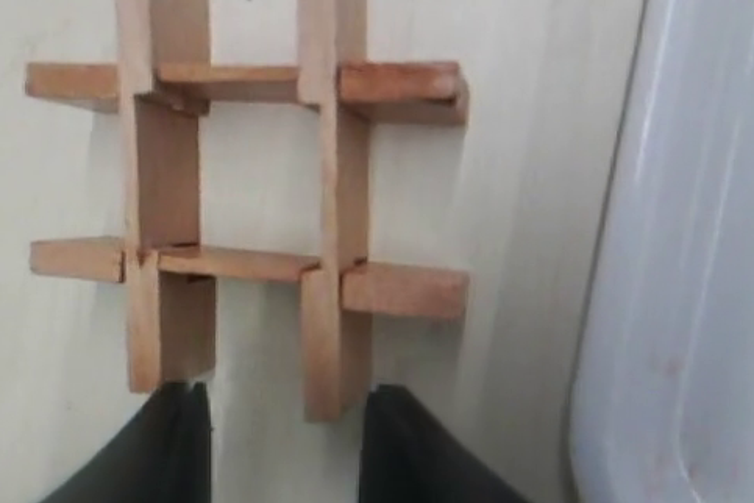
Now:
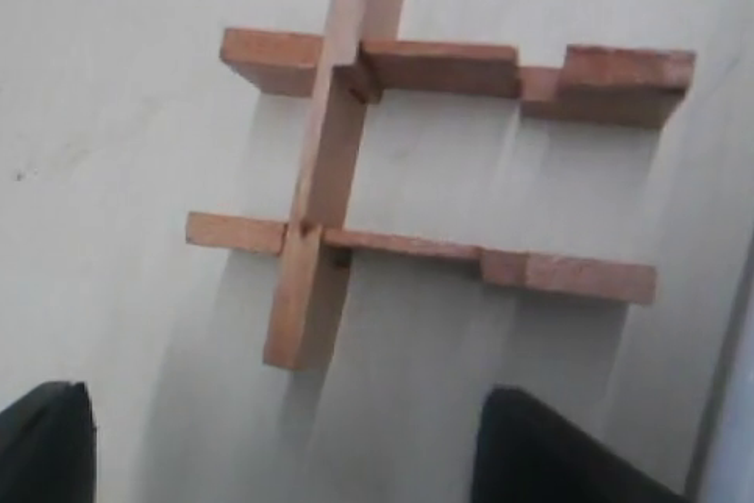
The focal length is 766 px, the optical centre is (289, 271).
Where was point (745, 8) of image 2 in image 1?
out of view
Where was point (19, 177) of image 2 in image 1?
out of view
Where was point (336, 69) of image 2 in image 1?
moved
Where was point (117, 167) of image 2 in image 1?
[5, 113]
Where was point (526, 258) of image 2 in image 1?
moved
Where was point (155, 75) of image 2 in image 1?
[30, 14]
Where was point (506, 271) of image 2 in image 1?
moved
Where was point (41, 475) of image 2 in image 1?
on the gripper
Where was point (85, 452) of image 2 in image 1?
on the gripper
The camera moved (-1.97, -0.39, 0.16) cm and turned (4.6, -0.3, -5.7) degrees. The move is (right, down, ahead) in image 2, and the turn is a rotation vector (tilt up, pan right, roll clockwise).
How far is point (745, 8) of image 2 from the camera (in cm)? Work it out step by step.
In image 1: out of view, so can't triangulate
Depth by eye: about 13.1 cm
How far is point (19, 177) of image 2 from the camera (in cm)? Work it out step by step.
In image 1: out of view, so can't triangulate
Depth by eye: about 17.5 cm
